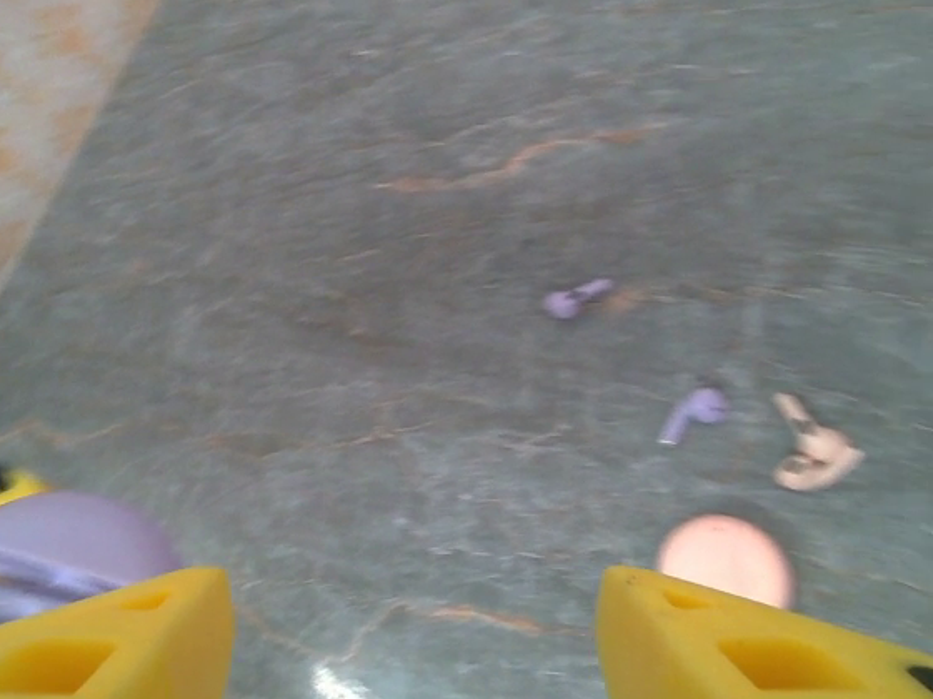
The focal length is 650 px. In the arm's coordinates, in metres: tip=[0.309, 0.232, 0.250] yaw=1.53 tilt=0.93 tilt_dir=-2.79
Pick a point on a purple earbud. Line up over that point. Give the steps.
Purple earbud: at (707, 405)
Spot straight below the gripper: (651, 603)
Error right in the picture ≈ 0.036 m
Error up in the picture ≈ 0.086 m
Picture right, in the arm's axes = (cos(yaw), sin(yaw)) = (cos(1.53), sin(1.53)) = (0.041, 0.999)
Picture up, in the arm's axes = (-sin(yaw), cos(yaw)) = (-0.999, 0.041)
Move = error right * picture right + error up * picture up = 0.036 * (0.041, 0.999) + 0.086 * (-0.999, 0.041) = (-0.084, 0.039) m
New position = tip + move = (0.309, 0.232) + (-0.084, 0.039) = (0.225, 0.271) m
Distance to move = sqrt((-0.084)^2 + 0.039^2) = 0.093 m
Lined up to begin with (within 0.02 m)? 0.093 >= 0.02, so no
